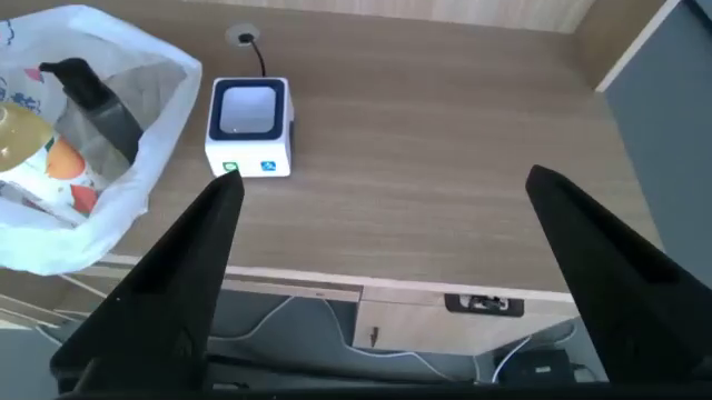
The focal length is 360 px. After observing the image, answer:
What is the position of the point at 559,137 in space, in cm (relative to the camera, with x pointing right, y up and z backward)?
(29.3, 8.8, -51.9)

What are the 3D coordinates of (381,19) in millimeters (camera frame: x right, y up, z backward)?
(47, 322, -649)

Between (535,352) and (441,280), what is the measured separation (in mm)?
911

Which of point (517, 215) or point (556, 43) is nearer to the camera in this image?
point (517, 215)

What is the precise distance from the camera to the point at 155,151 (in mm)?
400

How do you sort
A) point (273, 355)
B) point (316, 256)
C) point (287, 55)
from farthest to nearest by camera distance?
1. point (273, 355)
2. point (287, 55)
3. point (316, 256)

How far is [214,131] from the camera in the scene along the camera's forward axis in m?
0.429

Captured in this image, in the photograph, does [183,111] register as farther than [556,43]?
No

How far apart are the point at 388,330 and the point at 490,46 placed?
55.0cm

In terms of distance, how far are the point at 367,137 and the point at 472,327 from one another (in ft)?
1.281

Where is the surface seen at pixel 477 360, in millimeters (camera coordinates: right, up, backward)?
(368, -487, -1083)

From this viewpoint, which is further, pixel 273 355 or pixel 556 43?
pixel 273 355

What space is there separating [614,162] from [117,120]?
0.637m

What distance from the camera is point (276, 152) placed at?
1.421 ft

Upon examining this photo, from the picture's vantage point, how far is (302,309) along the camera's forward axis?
1.094m

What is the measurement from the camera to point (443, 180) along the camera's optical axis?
47.2 centimetres

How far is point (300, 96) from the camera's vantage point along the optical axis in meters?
0.543

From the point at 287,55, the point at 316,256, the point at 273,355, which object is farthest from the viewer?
the point at 273,355

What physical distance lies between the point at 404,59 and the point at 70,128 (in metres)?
0.496

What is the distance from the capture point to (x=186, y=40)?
613 millimetres

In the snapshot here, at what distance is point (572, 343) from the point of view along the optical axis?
115.2cm

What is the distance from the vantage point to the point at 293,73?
56.9cm

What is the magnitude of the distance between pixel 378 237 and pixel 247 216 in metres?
0.159
